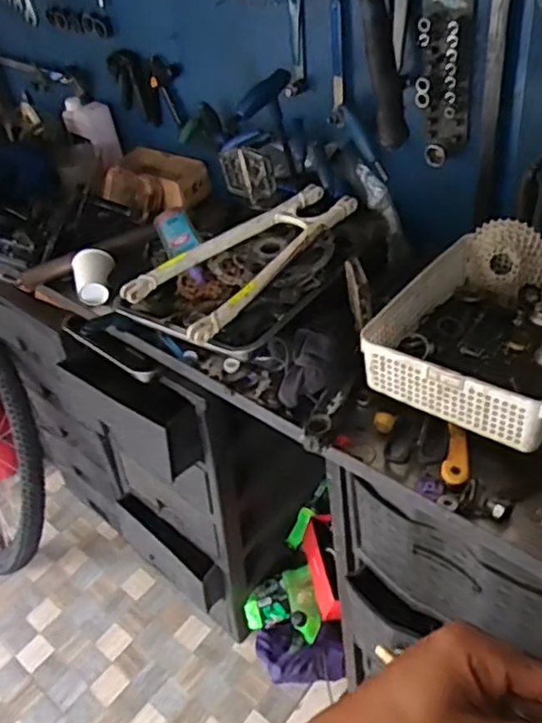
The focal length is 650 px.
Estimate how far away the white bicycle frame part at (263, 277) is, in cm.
102.5
